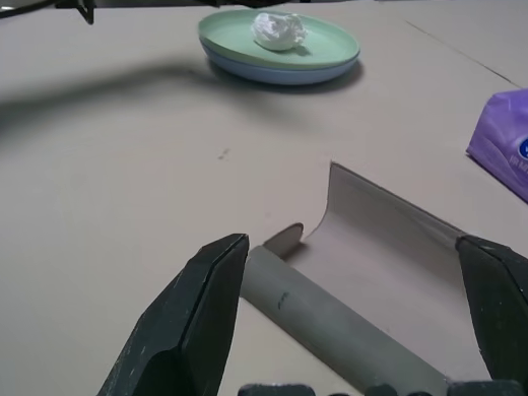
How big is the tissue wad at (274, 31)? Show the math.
True size ~ 6.0 cm
Edge pixels: (253, 31), (305, 31)
Size in pixels = 305 - 253 = 52 px
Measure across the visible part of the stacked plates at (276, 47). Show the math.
True size ~ 16.9 cm
Edge pixels: (200, 39), (357, 57)
Size in pixels = sqrt((357 - 200)**2 + (57 - 39)**2) = 158 px
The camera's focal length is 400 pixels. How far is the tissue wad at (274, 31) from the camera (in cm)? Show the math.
Depth = focal length * true size / size in pixels = 400 * 6.0 / 52 = 46.2 cm
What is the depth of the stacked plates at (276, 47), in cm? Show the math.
Depth = focal length * true size / size in pixels = 400 * 16.9 / 158 = 42.8 cm
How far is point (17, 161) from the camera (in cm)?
29.3
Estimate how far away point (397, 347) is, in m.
0.18
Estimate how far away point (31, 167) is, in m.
0.29
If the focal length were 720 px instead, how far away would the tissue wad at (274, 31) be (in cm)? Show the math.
Depth = focal length * true size / size in pixels = 720 * 6.0 / 52 = 83.1 cm
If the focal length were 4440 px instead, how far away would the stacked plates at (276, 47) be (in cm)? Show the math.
Depth = focal length * true size / size in pixels = 4440 * 16.9 / 158 = 474.9 cm
